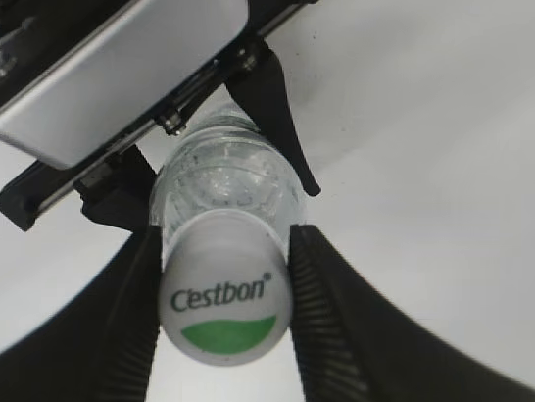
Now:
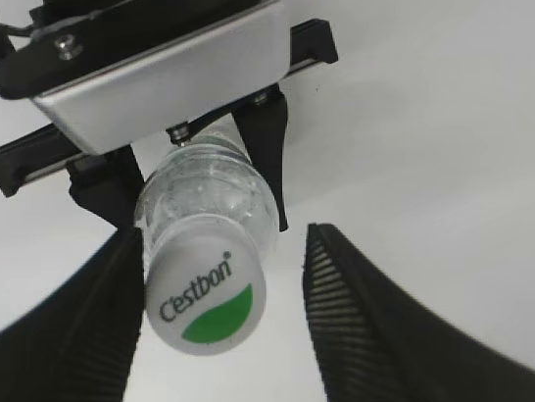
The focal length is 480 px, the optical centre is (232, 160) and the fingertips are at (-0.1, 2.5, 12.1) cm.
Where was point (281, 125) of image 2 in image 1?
[280, 85]
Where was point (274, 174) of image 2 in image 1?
[289, 141]
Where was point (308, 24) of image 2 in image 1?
out of view
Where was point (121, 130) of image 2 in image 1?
[82, 135]
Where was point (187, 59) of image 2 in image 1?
[125, 36]
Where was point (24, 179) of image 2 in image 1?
[37, 210]
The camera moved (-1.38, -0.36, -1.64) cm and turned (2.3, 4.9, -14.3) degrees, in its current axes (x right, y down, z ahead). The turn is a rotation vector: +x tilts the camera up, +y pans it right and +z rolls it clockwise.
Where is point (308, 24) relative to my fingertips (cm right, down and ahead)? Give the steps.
Match in image 1: out of view, so can't triangulate
Depth by eye ≈ 21.5 cm
Right of the camera = (x - centre x) * depth / focal length = (308 - 232) * 21.5 / 480 = 3.4 cm
Down from the camera = (y - centre y) * depth / focal length = (24 - 160) * 21.5 / 480 = -6.1 cm
From the fingertips = (right, down, depth) - fingertips = (3.4, -6.1, 21.5) - (-0.1, 2.5, 12.1) = (3.5, -8.6, 9.4) cm
Between the fingers? no
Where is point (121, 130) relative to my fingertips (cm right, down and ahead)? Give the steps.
Match in image 1: (82, 135)
Lens distortion: small
Corrected for the turn = (82, 135) rotated by (-2.3, -4.9, 14.3) degrees = (45, 111)
Disparity in x = 45 - 121 = -76 px
Pixels from centre = 45 - 232 = -187 px
Depth = (focal length * move right - pixels from centre * move ahead) / disparity = (480 * (-1.38) - (-187) * (-1.64)) / (-76) = (-662.4 - 306.68) / (-76) = -969.08 / (-76) = 12.8 cm
Right of the camera = (x - centre x) * depth / focal length = (121 - 232) * 12.8 / 480 = -3.0 cm
Down from the camera = (y - centre y) * depth / focal length = (130 - 160) * 12.8 / 480 = -0.8 cm
From the fingertips = (right, down, depth) - fingertips = (-3.0, -0.8, 12.8) - (-0.1, 2.5, 12.1) = (-2.9, -3.3, 0.7) cm
Between the fingers? no
